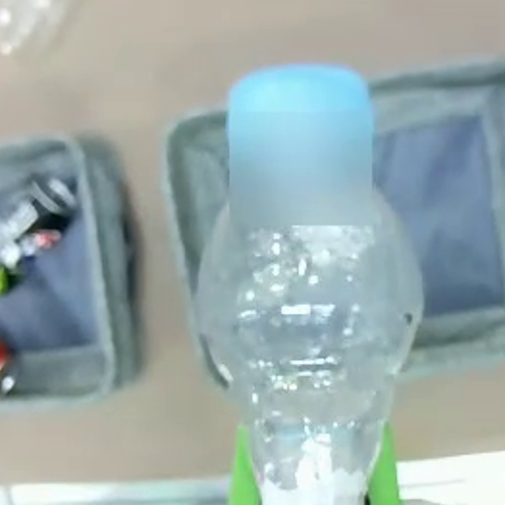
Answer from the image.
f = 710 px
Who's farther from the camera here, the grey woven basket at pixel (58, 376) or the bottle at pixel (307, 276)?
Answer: The grey woven basket
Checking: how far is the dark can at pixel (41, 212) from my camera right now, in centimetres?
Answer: About 58 cm
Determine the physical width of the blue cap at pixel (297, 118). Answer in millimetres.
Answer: About 26 mm
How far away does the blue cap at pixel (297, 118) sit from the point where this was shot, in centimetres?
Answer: About 12 cm
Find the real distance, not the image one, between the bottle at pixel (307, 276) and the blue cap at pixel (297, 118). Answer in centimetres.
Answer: About 3 cm
